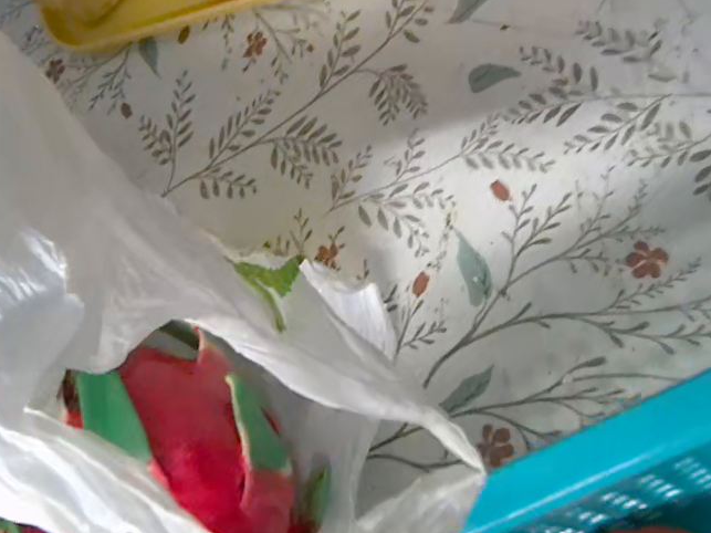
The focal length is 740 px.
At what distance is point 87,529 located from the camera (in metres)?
0.153

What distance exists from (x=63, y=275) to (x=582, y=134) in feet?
0.668

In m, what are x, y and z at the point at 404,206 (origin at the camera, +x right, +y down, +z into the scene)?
(0.022, -0.026, 0.328)

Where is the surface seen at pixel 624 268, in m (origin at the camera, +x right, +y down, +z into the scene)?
(0.104, 0.000, 0.283)

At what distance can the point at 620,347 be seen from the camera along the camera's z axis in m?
0.281

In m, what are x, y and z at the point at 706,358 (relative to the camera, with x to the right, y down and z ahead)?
(0.128, 0.031, 0.267)

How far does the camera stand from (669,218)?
278 mm

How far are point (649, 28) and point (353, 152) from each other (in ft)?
0.451

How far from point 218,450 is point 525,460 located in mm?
121

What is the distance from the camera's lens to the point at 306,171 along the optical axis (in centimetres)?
35.2

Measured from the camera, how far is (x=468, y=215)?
31.4cm

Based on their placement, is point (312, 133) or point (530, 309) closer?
point (530, 309)

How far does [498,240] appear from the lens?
307 mm

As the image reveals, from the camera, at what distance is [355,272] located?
0.335 metres

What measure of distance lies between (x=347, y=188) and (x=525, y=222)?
85 mm

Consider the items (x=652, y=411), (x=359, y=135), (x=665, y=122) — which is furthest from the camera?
(x=359, y=135)

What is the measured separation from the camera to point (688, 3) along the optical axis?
28.2 cm

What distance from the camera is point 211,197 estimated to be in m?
0.375

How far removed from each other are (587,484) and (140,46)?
1.081ft

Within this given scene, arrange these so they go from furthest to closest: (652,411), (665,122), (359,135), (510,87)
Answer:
1. (359,135)
2. (510,87)
3. (665,122)
4. (652,411)

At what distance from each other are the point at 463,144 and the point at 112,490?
212 mm

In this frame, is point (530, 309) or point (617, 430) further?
point (530, 309)
